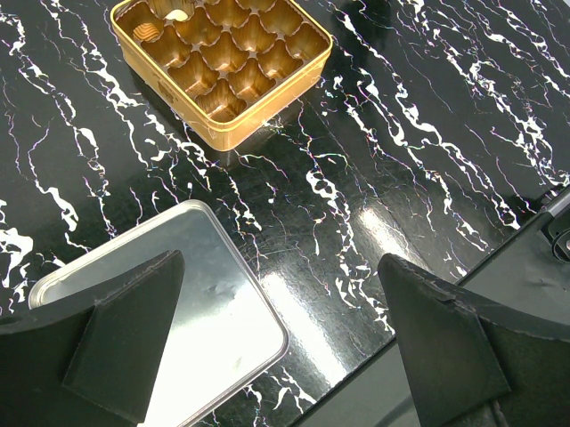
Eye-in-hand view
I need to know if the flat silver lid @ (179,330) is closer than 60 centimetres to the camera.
yes

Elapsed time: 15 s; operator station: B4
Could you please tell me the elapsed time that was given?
15 s

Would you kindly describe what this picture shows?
A gold container with a compartmented insert and a flat silver rectangular lid or tray rest on a glossy black marble-patterned surface, with dark gripper fingers at the lower edge.

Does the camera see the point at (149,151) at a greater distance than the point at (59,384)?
yes

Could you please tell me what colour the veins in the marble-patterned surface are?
White

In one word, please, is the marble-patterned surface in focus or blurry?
Focused

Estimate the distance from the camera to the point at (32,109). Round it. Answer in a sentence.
The distance from the camera to the point at (32,109) is 37 centimetres.

